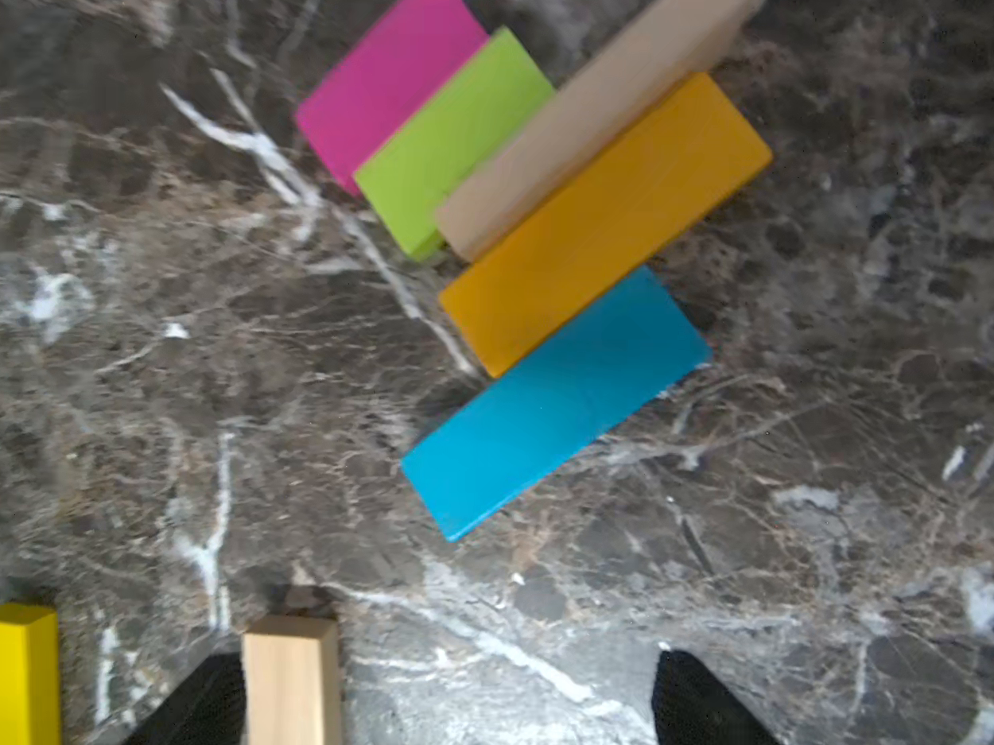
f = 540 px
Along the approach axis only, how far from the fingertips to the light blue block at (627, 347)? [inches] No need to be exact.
Roughly 3 inches ahead of the tips.
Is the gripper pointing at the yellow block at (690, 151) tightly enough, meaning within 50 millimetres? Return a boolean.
False
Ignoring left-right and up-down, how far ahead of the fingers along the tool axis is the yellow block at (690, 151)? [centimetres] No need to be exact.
9 centimetres more.
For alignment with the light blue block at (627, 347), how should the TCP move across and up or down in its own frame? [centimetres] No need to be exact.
The gripper should go 5 centimetres right and 3 centimetres up.
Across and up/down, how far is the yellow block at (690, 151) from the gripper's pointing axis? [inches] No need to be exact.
To line the gripper up with the yellow block at (690, 151) in its own frame, it should move 3 inches right and 3 inches up.
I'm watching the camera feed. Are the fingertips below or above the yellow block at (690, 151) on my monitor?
The fingertips appear below the yellow block at (690, 151) in the shot.
